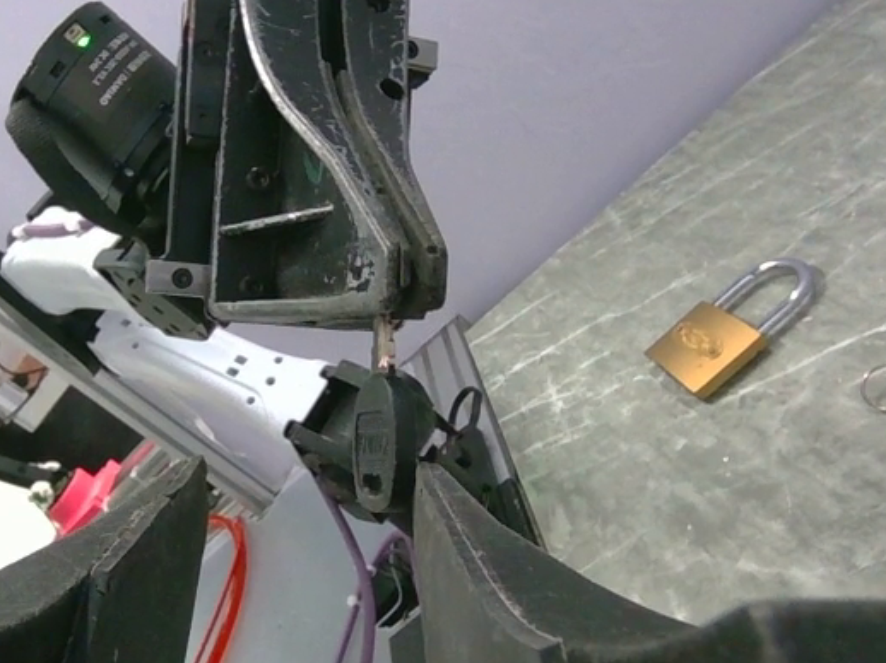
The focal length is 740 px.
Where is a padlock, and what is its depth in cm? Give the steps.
Position in the image: (714, 342)
Opposite edges: (674, 376), (804, 262)
Size in the image = √((804 - 674)² + (376 - 262)²) = 173 px
Physical size ≈ 10.2 cm
Distance from the camera = focal length · physical size / size in the image = 740 · 10.2 / 173 = 43.6 cm
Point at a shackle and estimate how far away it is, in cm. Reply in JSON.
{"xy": [773, 267], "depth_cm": 46.5}
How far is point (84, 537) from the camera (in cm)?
10.0
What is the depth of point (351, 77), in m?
0.191
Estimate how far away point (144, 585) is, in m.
0.100
